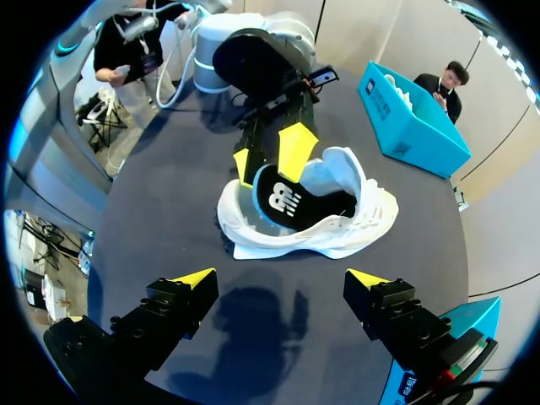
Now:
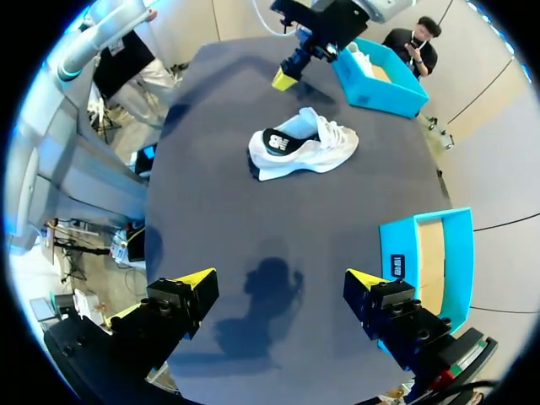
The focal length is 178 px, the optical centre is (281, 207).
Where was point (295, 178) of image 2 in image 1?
[293, 261]
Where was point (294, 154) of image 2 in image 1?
[296, 237]
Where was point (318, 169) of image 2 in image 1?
[332, 254]
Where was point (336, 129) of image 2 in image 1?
[375, 195]
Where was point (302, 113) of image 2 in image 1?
[327, 157]
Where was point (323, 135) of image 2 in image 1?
[361, 206]
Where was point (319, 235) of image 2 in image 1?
[313, 352]
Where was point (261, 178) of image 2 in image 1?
[236, 256]
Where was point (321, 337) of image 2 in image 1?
out of view
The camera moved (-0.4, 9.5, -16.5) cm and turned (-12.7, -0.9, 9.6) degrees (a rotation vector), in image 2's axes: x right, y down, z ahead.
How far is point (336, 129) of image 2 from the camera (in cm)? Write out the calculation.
Match in image 1: (375, 195)
Lens distortion: too large to triangulate
Estimated depth ≈ 37.5 cm
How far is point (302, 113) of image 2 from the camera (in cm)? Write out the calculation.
Match in image 1: (327, 157)
Lens distortion: too large to triangulate
Estimated depth ≈ 33.1 cm
